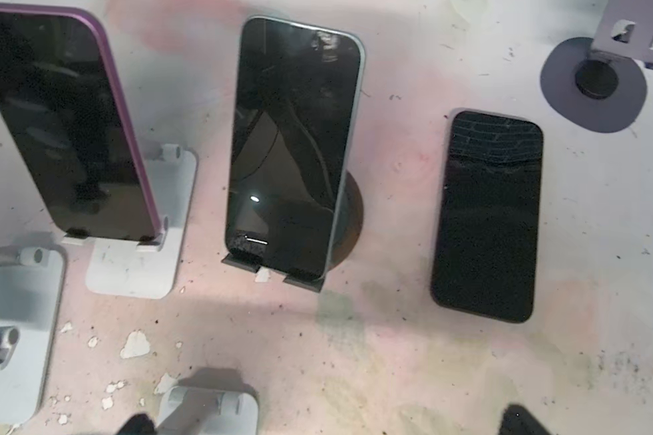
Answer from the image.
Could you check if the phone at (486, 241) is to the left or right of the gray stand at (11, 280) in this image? right
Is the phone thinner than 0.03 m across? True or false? false
